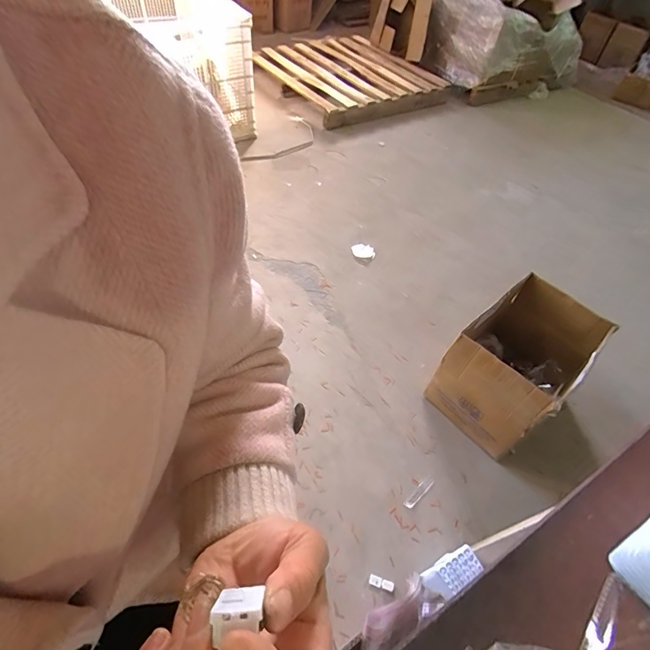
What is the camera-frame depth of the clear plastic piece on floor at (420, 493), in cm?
103.1
